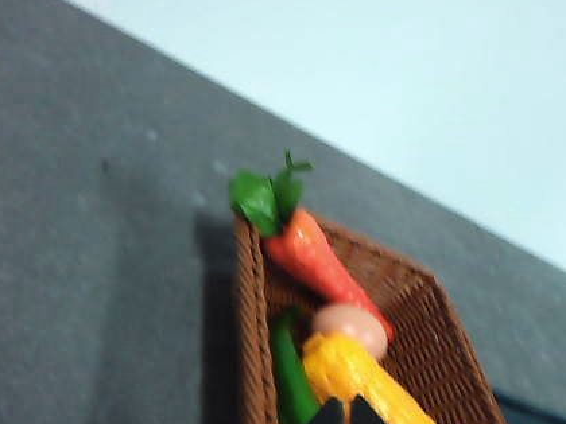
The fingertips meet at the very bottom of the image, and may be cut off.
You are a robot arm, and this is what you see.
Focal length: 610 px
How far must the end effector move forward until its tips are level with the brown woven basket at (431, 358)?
Looks like 31.1 cm.
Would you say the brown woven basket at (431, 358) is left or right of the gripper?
Right, judging by the image.
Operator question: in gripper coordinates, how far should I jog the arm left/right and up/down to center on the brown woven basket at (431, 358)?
Move the gripper 6.4 cm right and 16.1 cm down.
